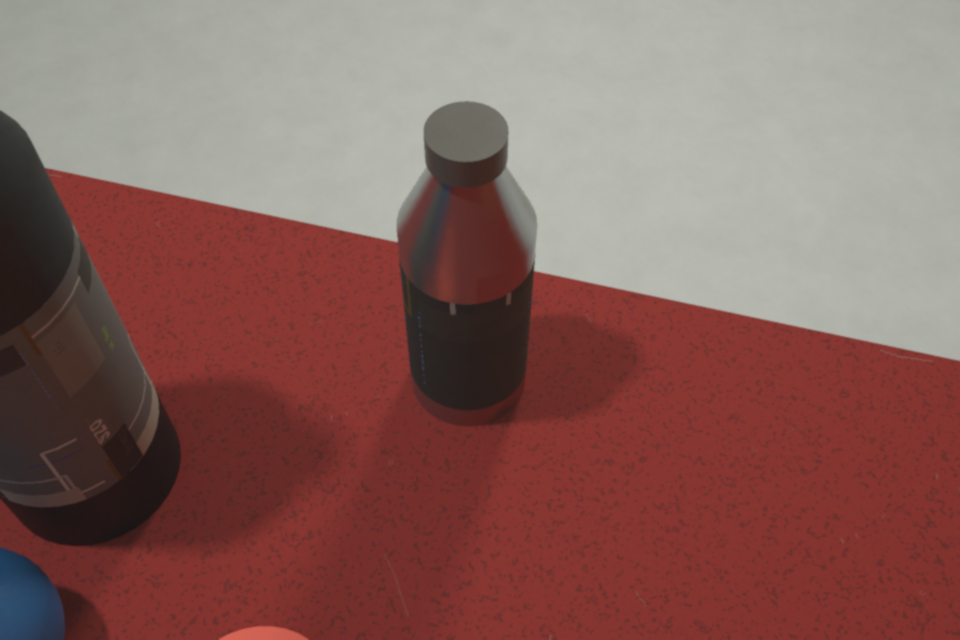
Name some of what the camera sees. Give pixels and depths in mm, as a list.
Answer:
- bottle [467,269]: 375 mm

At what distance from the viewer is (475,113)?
357 millimetres

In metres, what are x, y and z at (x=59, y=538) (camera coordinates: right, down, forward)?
(-0.179, 0.093, 0.428)

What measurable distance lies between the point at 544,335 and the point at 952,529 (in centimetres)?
20.3

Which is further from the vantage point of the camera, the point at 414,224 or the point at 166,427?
the point at 166,427

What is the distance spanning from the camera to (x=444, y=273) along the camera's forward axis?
1.237 feet

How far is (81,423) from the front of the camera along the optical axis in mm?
370

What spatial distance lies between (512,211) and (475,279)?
0.029 m

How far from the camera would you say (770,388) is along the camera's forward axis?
482 millimetres

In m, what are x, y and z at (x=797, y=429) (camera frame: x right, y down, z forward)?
(0.148, 0.051, 0.469)

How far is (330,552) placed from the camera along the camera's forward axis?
433 mm

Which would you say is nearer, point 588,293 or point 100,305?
point 100,305

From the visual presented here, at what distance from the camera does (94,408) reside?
1.217 feet

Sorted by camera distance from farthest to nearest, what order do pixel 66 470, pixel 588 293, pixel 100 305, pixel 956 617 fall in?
pixel 588 293, pixel 956 617, pixel 66 470, pixel 100 305

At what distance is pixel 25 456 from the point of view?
1.206ft

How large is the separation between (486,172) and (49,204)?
0.469 ft

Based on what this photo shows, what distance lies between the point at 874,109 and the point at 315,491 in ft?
4.578

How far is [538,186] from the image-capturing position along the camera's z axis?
149.0cm
